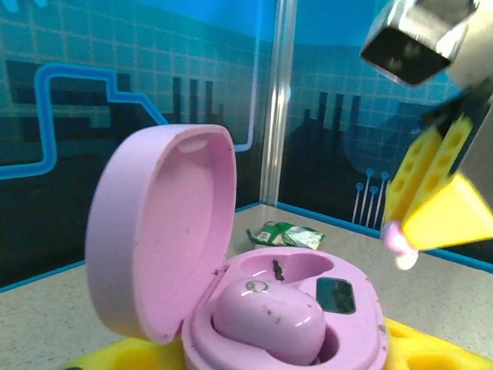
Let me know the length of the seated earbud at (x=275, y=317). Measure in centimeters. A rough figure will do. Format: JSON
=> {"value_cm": 2}
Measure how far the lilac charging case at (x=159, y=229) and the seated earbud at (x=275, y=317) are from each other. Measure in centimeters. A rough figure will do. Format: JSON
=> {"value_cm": 3}
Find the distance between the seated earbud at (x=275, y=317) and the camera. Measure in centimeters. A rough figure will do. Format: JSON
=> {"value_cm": 6}
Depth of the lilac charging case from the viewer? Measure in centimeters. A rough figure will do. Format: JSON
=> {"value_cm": 7}
